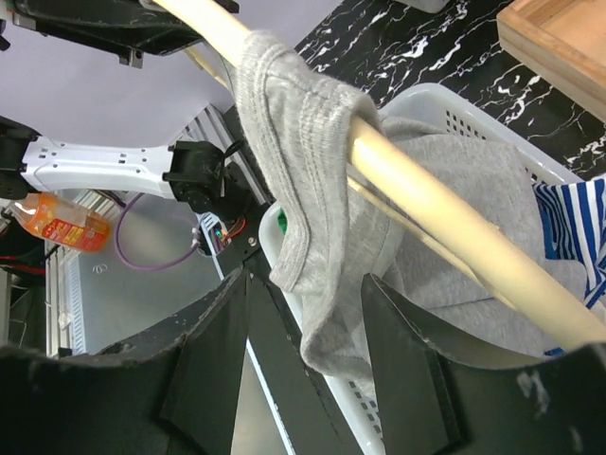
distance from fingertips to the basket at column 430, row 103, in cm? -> 32.7 cm
